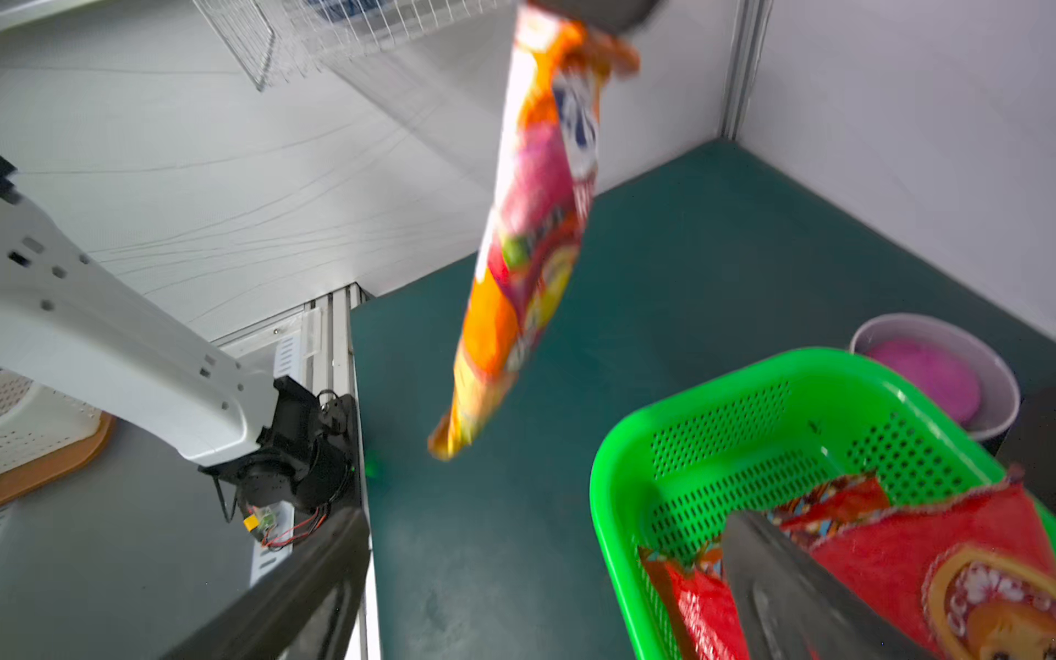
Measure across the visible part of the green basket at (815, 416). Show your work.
Real span ≈ 27.0 cm
Opposite edges: (606, 563), (918, 390)
Span in pixels = sqrt((918 - 606)^2 + (563 - 390)^2) = 357 px
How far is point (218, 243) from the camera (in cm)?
51.8
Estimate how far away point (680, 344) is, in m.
0.46
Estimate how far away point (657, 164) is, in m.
0.68
